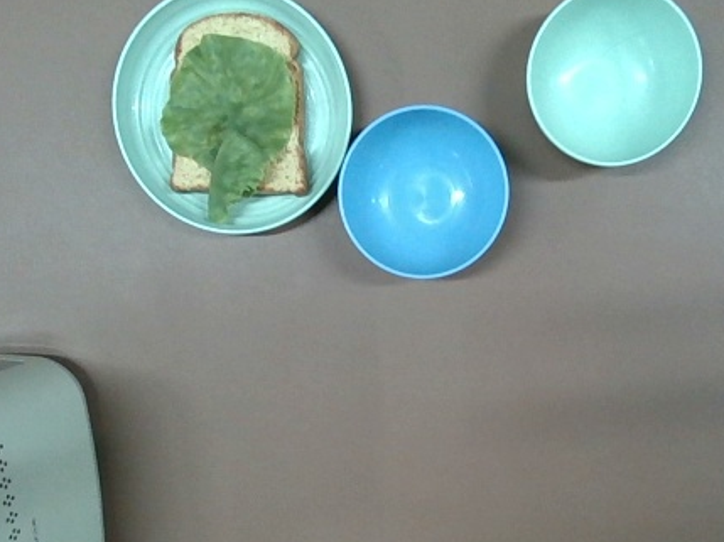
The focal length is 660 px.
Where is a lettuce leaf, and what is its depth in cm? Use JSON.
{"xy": [230, 112], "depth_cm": 53.0}
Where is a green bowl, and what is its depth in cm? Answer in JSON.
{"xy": [616, 70], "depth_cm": 53.8}
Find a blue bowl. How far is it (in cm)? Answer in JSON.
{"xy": [424, 179], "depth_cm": 55.9}
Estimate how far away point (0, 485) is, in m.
0.462
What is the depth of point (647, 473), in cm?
61.2
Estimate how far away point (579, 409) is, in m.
0.602
